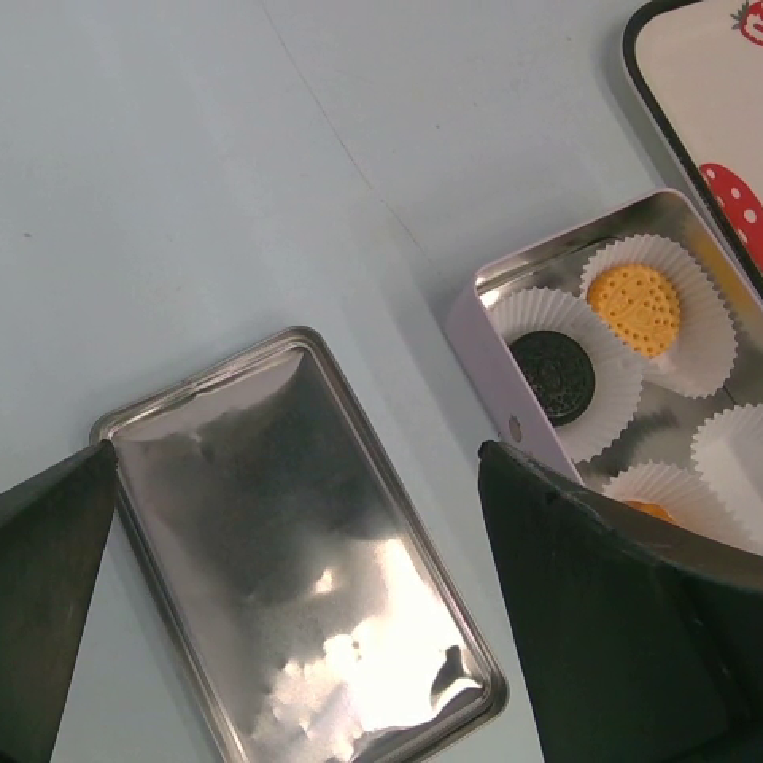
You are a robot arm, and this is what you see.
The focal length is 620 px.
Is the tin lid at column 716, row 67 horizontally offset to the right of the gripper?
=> Yes.
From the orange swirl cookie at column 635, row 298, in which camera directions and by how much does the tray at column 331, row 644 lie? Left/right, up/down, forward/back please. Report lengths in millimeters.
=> Left: 148 mm / down: 155 mm / back: 30 mm.
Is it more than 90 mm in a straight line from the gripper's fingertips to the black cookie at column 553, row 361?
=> Yes.
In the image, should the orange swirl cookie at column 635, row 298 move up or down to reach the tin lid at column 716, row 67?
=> Up.
